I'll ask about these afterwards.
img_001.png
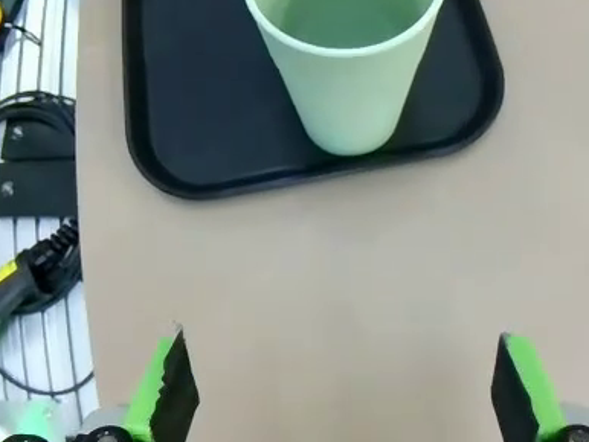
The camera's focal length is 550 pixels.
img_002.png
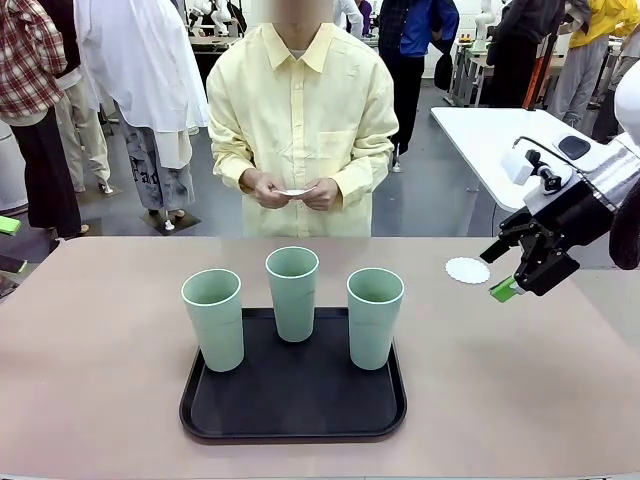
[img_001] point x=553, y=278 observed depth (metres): 0.332
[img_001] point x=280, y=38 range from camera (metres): 0.207
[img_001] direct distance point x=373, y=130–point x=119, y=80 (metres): 0.202
